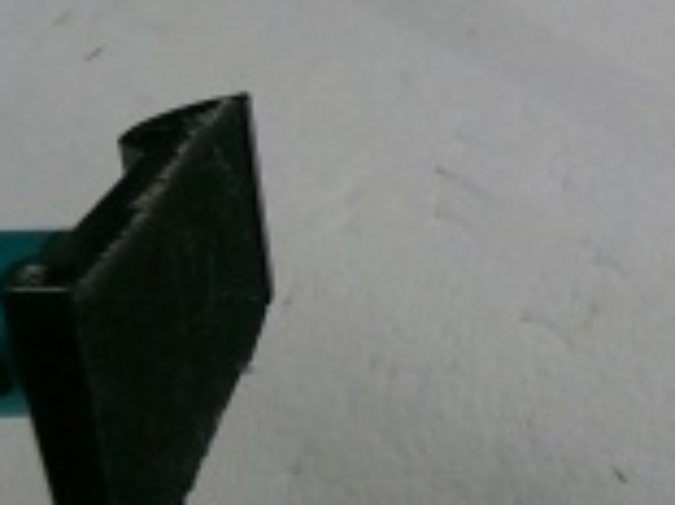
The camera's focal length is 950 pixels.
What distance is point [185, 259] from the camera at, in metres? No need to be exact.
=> Estimated at 0.09 metres.
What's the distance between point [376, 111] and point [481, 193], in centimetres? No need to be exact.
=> roughly 3 centimetres
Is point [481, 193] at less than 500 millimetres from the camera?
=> Yes
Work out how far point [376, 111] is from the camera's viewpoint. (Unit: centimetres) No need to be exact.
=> Somewhere near 21 centimetres.
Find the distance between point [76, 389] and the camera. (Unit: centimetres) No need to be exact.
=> Looks like 8 centimetres.
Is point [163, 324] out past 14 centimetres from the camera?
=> No
